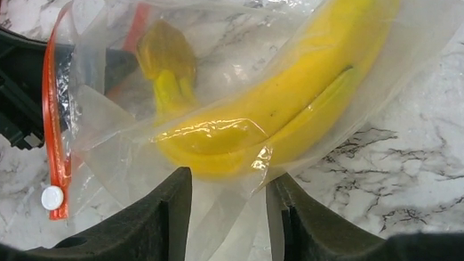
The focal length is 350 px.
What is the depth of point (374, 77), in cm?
20.8
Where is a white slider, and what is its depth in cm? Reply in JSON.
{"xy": [51, 198], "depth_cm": 21.9}
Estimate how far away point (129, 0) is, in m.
0.262
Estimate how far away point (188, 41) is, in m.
0.278
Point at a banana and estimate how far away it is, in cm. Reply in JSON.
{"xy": [313, 76], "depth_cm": 16.8}
